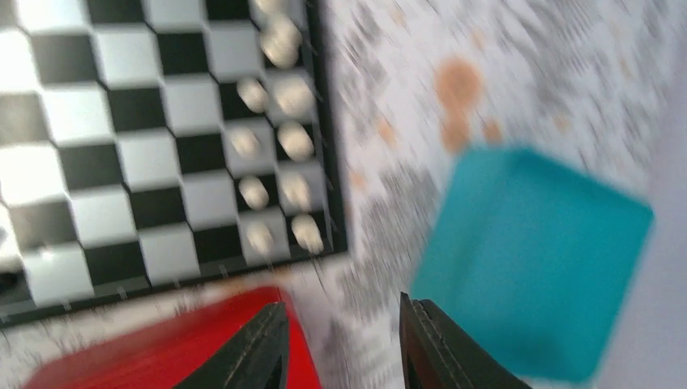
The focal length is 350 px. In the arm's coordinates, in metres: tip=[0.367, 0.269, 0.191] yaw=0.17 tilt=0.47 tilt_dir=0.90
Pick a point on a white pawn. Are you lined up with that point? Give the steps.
White pawn: at (304, 226)
Spot straight below the gripper: (274, 216)
Gap right in the picture ≈ 0.021 m
Gap up in the picture ≈ -0.009 m
Picture right, in the arm's axes = (cos(yaw), sin(yaw)) = (cos(0.17), sin(0.17)) = (0.986, 0.169)
Picture up, in the arm's axes = (-sin(yaw), cos(yaw)) = (-0.169, 0.986)
Move = gap right × picture right + gap up × picture up = 0.021 × (0.986, 0.169) + (-0.009) × (-0.169, 0.986) = (0.022, -0.005) m
New position = tip + move = (0.367, 0.269) + (0.022, -0.005) = (0.389, 0.264) m
Distance to move = √(0.022² + (-0.005)²) = 0.023 m
Lined up (within 0.02 m)? 0.023 ≥ 0.02, so no
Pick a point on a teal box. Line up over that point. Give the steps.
Teal box: at (526, 271)
Spot straight below the gripper: (274, 216)
Gap right in the picture ≈ 0.247 m
Gap up in the picture ≈ -0.076 m
Picture right, in the arm's axes = (cos(yaw), sin(yaw)) = (cos(0.17), sin(0.17)) = (0.986, 0.169)
Picture up, in the arm's axes = (-sin(yaw), cos(yaw)) = (-0.169, 0.986)
Move = gap right × picture right + gap up × picture up = 0.247 × (0.986, 0.169) + (-0.076) × (-0.169, 0.986) = (0.256, -0.033) m
New position = tip + move = (0.367, 0.269) + (0.256, -0.033) = (0.623, 0.236) m
Distance to move = √(0.256² + (-0.033)²) = 0.258 m
Lined up already (within 0.02 m)? 0.258 ≥ 0.02, so no
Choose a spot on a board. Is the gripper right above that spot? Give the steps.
Board: at (132, 218)
Spot straight below the gripper: (274, 216)
Gap right in the picture ≈ -0.090 m
Gap up in the picture ≈ 0.005 m
Picture right, in the arm's axes = (cos(yaw), sin(yaw)) = (cos(0.17), sin(0.17)) = (0.986, 0.169)
Picture up, in the arm's axes = (-sin(yaw), cos(yaw)) = (-0.169, 0.986)
Move = gap right × picture right + gap up × picture up = -0.090 × (0.986, 0.169) + 0.005 × (-0.169, 0.986) = (-0.090, -0.010) m
New position = tip + move = (0.367, 0.269) + (-0.090, -0.010) = (0.277, 0.259) m
Distance to move = √((-0.090)² + (-0.010)²) = 0.091 m
Lined up (within 0.02 m)? 0.091 ≥ 0.02, so no
